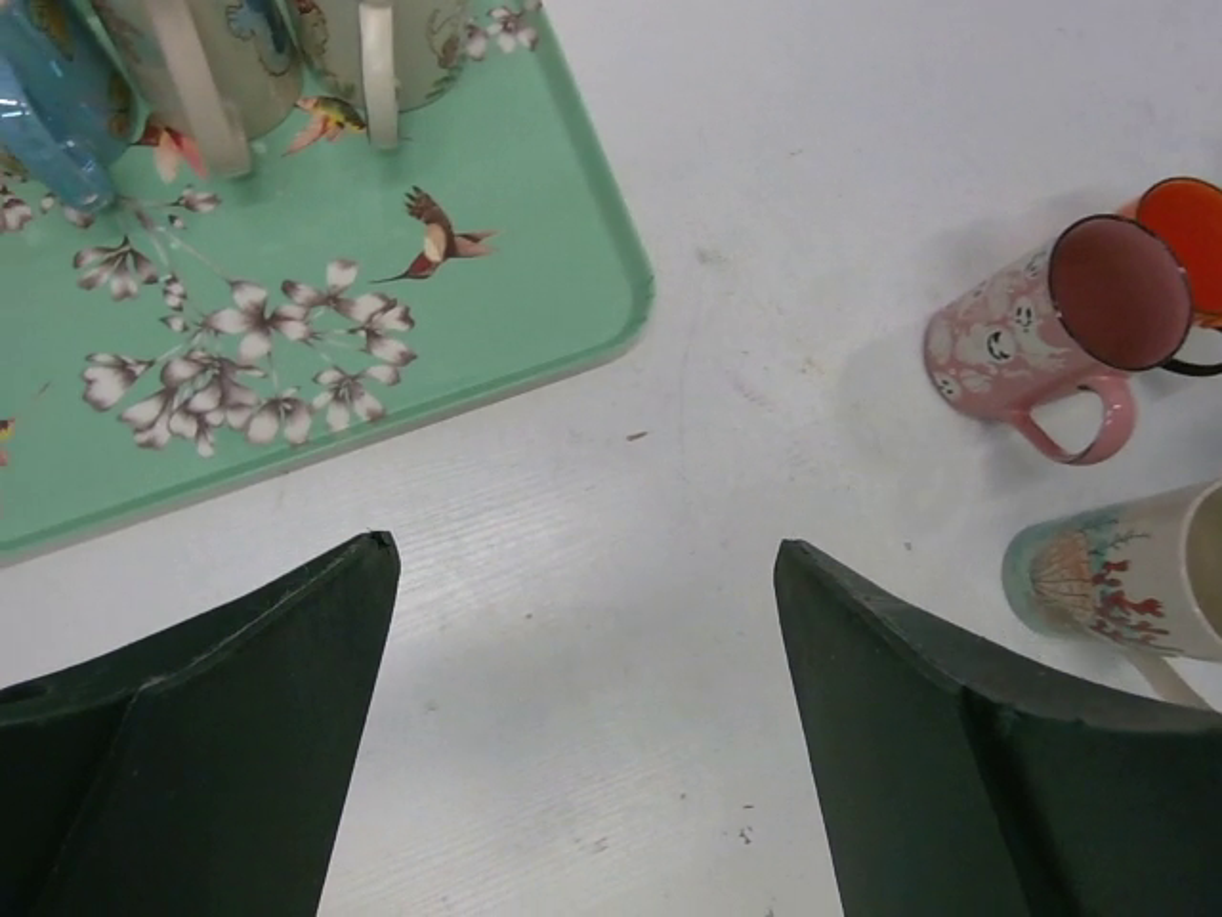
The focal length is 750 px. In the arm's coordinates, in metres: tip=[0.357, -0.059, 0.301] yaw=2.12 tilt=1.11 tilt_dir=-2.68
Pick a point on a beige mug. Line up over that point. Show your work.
Beige mug: at (388, 56)
Spot straight below the gripper: (515, 602)
Gap right in the picture ≈ -0.078 m
Gap up in the picture ≈ 0.263 m
Picture right, in the arm's axes = (cos(yaw), sin(yaw)) = (cos(2.12), sin(2.12)) = (-0.522, 0.853)
Picture up, in the arm's axes = (-sin(yaw), cos(yaw)) = (-0.853, -0.522)
Move = gap right × picture right + gap up × picture up = -0.078 × (-0.522, 0.853) + 0.263 × (-0.853, -0.522) = (-0.184, -0.204) m
Target = tip + move = (0.357, -0.059) + (-0.184, -0.204) = (0.173, -0.263) m
Distance to move = √((-0.184)² + (-0.204)²) = 0.275 m
Lined up to begin with (within 0.02 m)? 0.275 ≥ 0.02, so no
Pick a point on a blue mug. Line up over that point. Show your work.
Blue mug: at (65, 100)
Spot straight below the gripper: (515, 602)
Gap right in the picture ≈ -0.240 m
Gap up in the picture ≈ 0.245 m
Picture right, in the arm's axes = (cos(yaw), sin(yaw)) = (cos(2.12), sin(2.12)) = (-0.522, 0.853)
Picture up, in the arm's axes = (-sin(yaw), cos(yaw)) = (-0.853, -0.522)
Move = gap right × picture right + gap up × picture up = -0.240 × (-0.522, 0.853) + 0.245 × (-0.853, -0.522) = (-0.084, -0.333) m
Target = tip + move = (0.357, -0.059) + (-0.084, -0.333) = (0.273, -0.392) m
Distance to move = √((-0.084)² + (-0.333)²) = 0.343 m
Lined up to begin with (within 0.02 m)? 0.343 ≥ 0.02, so no
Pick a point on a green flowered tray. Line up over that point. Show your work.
Green flowered tray: at (205, 339)
Spot straight below the gripper: (515, 602)
Gap right in the picture ≈ -0.178 m
Gap up in the picture ≈ 0.142 m
Picture right, in the arm's axes = (cos(yaw), sin(yaw)) = (cos(2.12), sin(2.12)) = (-0.522, 0.853)
Picture up, in the arm's axes = (-sin(yaw), cos(yaw)) = (-0.853, -0.522)
Move = gap right × picture right + gap up × picture up = -0.178 × (-0.522, 0.853) + 0.142 × (-0.853, -0.522) = (-0.028, -0.226) m
Target = tip + move = (0.357, -0.059) + (-0.028, -0.226) = (0.329, -0.285) m
Distance to move = √((-0.028)² + (-0.226)²) = 0.228 m
Lined up to begin with (within 0.02 m)? 0.228 ≥ 0.02, so no
